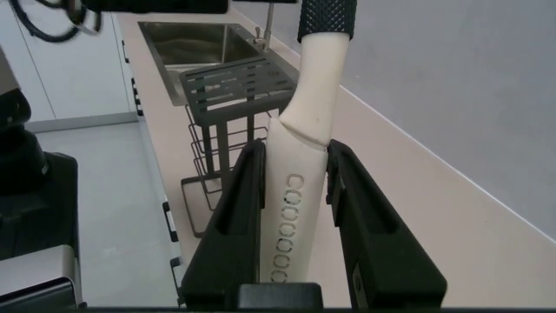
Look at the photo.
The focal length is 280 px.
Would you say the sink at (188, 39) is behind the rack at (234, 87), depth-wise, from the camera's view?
Yes

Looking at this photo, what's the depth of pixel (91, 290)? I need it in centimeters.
Looks like 102.6 centimeters.

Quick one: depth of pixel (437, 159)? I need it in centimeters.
I'd say 55.4 centimeters.

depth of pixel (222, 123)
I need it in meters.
About 0.293 meters.

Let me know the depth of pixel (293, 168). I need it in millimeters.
Maybe 111 millimeters.

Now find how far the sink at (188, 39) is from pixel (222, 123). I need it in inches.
It's about 37.0 inches.

